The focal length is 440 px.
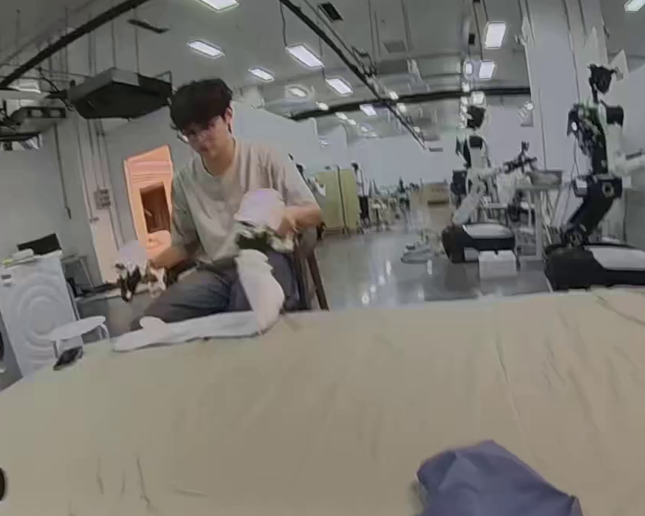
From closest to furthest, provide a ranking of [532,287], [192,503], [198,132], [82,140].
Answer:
[192,503] → [198,132] → [532,287] → [82,140]

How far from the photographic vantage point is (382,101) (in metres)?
7.629

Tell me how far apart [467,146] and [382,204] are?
313.6 cm

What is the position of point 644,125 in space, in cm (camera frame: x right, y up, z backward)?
(258.0, 130.7, -300.2)

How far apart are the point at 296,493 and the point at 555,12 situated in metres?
6.763

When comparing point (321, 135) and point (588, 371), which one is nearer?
point (588, 371)

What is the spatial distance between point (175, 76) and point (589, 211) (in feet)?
24.248

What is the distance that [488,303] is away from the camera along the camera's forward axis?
1.038 metres

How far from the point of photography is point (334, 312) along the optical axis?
1.159 meters

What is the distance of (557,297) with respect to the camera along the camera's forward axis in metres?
0.993

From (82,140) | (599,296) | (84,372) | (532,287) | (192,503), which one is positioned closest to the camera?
(192,503)

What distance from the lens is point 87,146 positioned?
24.107ft

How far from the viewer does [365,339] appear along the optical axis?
89.3cm

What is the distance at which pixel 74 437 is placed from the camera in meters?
0.673

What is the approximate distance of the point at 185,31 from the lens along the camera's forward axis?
23.635ft

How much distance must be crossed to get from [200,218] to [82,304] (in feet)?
19.780

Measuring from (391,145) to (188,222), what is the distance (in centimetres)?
635.7

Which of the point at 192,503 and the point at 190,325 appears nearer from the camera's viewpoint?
the point at 192,503

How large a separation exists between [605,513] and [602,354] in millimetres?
405

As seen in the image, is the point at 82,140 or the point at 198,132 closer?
the point at 198,132

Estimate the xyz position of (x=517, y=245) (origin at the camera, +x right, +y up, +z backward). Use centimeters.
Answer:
(186.9, 18.5, -403.2)

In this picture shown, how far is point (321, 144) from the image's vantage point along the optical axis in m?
7.937

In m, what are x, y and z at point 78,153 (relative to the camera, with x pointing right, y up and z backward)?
(-4.315, 2.083, -7.203)
